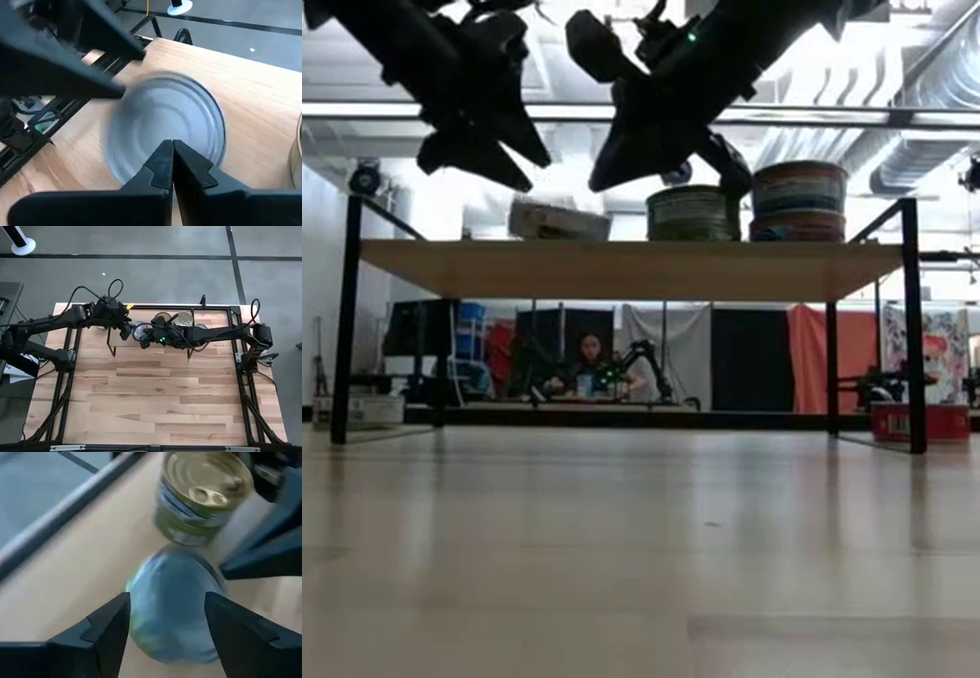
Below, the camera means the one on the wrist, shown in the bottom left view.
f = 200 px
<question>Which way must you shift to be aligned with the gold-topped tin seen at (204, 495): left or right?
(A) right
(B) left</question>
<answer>(A) right</answer>
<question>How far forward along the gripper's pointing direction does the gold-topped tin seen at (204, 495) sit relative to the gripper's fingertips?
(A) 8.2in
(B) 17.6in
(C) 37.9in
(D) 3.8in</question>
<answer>(D) 3.8in</answer>
